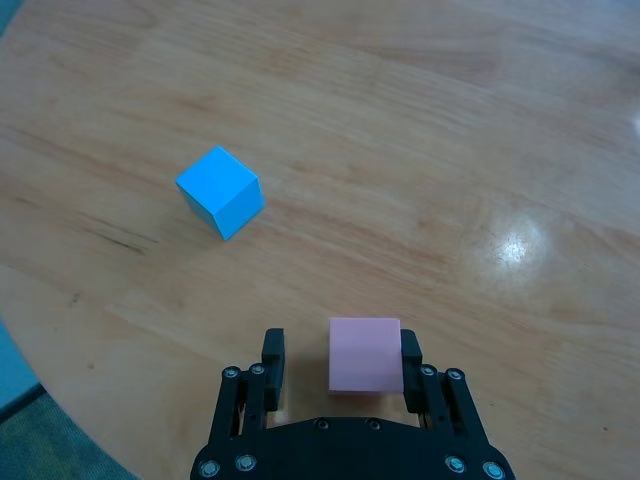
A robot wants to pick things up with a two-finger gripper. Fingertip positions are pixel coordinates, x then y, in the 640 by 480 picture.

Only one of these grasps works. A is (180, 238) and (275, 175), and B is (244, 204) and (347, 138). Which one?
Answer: A

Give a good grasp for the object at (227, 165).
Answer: [[167, 241], [283, 172]]

